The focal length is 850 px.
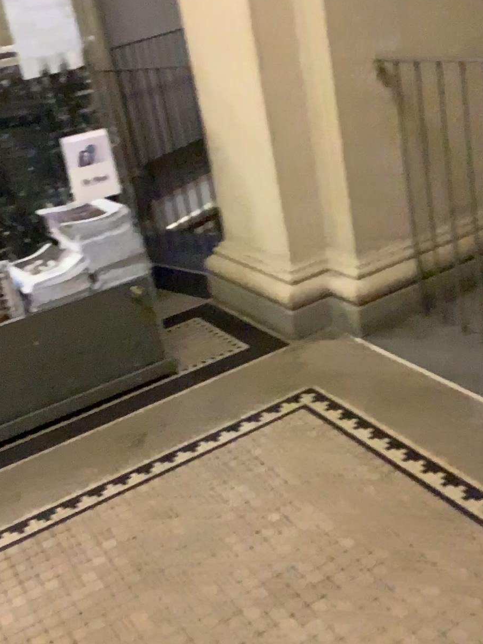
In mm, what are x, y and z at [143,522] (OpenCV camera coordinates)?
(-274, 560, 2403)

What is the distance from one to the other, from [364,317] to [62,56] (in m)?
1.47

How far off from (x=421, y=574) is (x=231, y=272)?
1.86 metres

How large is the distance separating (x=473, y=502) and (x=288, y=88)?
164cm

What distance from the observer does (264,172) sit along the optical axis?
3.20 meters

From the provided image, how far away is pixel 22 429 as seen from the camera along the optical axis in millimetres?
2982

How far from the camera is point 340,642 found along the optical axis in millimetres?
1861

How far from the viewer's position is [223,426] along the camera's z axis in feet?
9.20

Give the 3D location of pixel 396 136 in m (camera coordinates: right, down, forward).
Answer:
(0.59, -0.70, 3.17)

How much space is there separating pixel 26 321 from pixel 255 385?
0.83 meters

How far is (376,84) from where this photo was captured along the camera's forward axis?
3074 mm

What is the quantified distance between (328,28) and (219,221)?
1.05 m

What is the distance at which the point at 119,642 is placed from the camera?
198 centimetres

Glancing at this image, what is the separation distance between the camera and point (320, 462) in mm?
2515

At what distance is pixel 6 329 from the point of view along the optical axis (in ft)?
9.56

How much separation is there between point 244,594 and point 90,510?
64 cm

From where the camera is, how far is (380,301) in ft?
10.8

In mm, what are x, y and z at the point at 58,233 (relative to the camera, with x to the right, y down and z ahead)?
(-643, -314, 2977)
